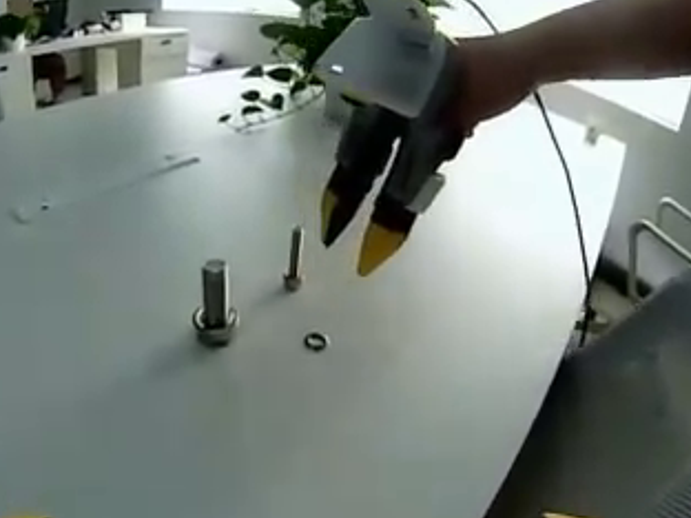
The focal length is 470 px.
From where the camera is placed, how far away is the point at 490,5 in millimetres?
2274

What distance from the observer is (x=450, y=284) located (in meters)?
0.482

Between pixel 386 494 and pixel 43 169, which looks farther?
pixel 43 169

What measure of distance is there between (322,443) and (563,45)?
1.072ft

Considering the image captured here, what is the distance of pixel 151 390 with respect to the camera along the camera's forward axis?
0.982 feet

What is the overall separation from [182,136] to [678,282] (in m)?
0.782

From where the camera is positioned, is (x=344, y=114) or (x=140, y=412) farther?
(x=344, y=114)

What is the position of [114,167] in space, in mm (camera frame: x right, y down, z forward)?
(-345, -149, 642)

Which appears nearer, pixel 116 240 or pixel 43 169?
pixel 116 240

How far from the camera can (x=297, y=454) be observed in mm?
277

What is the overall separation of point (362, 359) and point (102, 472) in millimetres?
210

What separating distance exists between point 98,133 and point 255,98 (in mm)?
309

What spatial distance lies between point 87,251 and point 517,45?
0.440m

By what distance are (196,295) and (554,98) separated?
2431 millimetres

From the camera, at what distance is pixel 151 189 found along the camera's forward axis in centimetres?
58.5

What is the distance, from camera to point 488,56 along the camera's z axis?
0.303 metres

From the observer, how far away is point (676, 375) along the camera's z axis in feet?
0.898

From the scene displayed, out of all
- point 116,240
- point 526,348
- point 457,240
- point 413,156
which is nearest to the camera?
point 413,156

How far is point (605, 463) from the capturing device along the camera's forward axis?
0.903 feet

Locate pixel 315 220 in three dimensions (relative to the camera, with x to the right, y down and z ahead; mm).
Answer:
(-35, -47, 559)

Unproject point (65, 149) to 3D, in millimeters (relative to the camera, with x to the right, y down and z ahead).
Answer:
(-480, -209, 703)

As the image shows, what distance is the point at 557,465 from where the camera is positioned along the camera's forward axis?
305 millimetres

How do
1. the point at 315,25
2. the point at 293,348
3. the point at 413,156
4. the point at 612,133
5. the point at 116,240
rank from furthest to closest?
1. the point at 612,133
2. the point at 315,25
3. the point at 116,240
4. the point at 293,348
5. the point at 413,156
